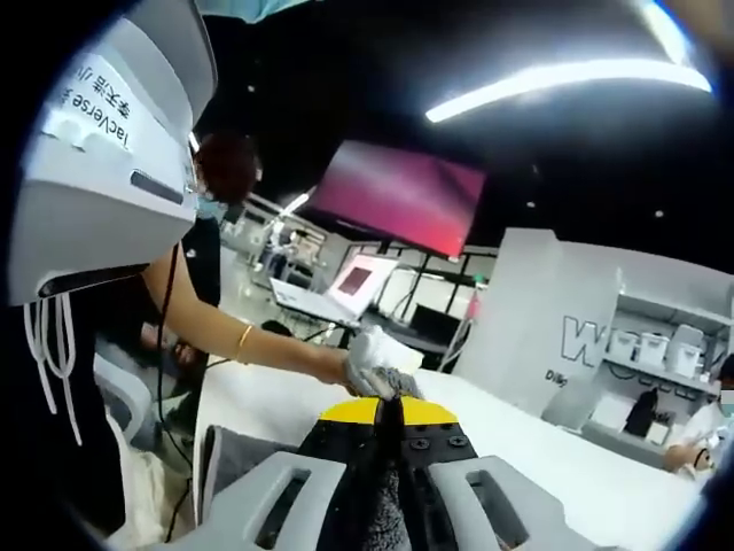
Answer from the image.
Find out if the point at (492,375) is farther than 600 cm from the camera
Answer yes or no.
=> No
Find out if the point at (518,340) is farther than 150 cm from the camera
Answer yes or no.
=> Yes
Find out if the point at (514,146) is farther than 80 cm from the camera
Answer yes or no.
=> Yes
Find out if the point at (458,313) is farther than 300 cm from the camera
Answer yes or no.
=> Yes
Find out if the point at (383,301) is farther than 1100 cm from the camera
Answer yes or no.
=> No
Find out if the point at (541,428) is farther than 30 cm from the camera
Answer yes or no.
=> Yes
